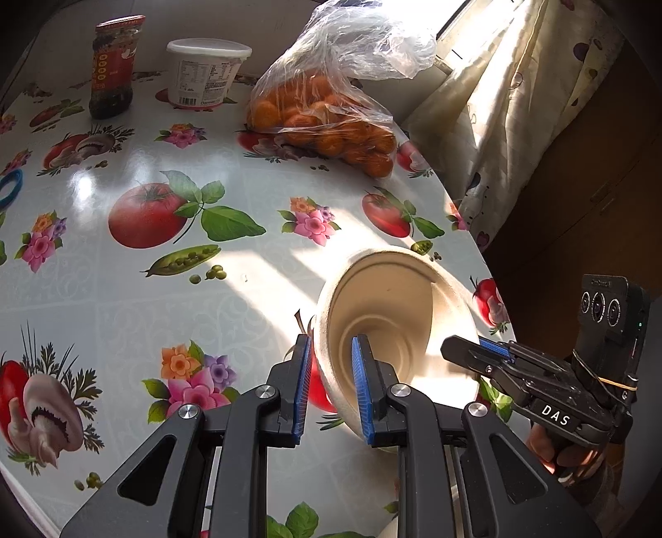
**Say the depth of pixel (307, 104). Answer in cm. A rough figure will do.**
about 25 cm

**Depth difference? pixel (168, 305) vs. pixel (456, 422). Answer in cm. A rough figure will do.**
about 7 cm

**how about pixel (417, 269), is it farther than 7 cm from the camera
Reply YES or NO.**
YES

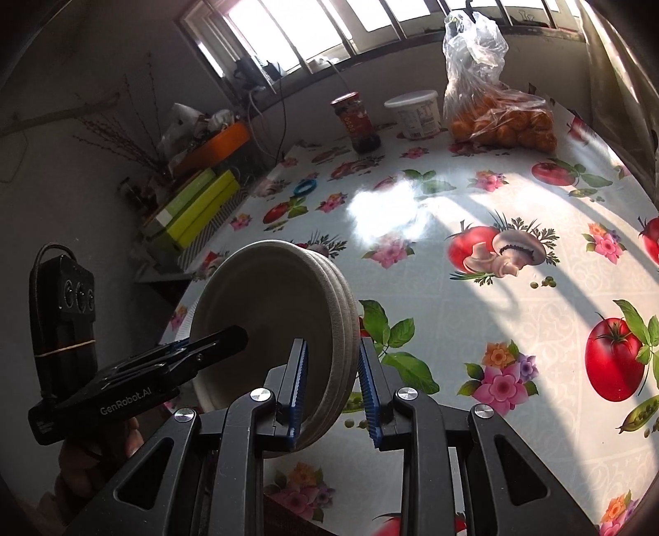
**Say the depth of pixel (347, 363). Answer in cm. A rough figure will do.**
about 10 cm

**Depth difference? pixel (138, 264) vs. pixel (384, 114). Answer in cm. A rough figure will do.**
about 36 cm

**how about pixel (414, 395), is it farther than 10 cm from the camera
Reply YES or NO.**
NO

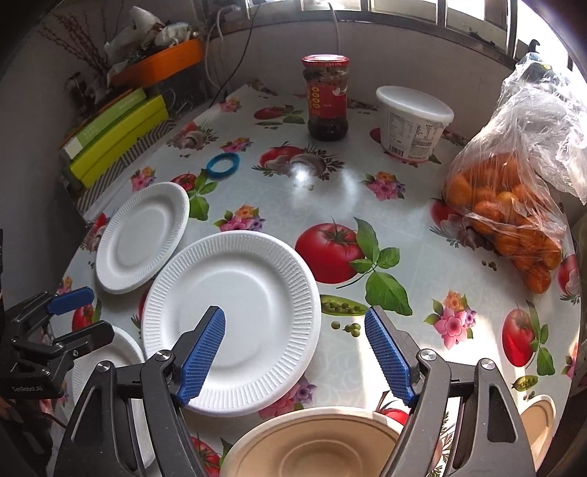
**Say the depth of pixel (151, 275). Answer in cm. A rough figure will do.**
about 21 cm

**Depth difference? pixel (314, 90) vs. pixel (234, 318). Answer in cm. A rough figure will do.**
about 6 cm

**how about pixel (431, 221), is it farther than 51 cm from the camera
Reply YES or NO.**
NO

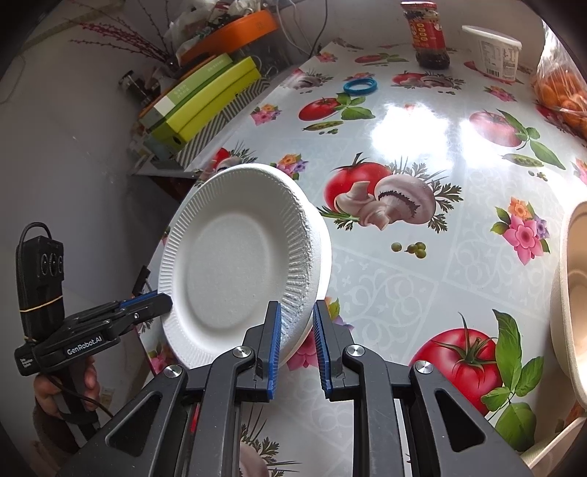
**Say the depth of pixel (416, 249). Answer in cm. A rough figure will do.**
about 14 cm

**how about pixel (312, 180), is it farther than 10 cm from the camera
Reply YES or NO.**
YES

